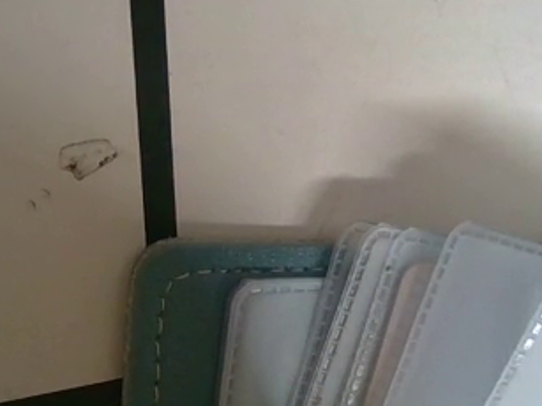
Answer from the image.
The spot at pixel (383,168) and the spot at pixel (13,41) differ in depth, and the closer of them is the spot at pixel (13,41).
The z-distance from the camera to the spot at pixel (232,90) is 0.086 meters.
The range from the camera to the spot at pixel (302,212) is 0.093 meters.
The direct distance between the spot at pixel (398,389) and the spot at pixel (383,168) works out to 0.030 meters.
From the lens, the spot at pixel (398,389) is about 0.091 meters away.
The spot at pixel (207,165) lies at roughly 0.086 meters from the camera.
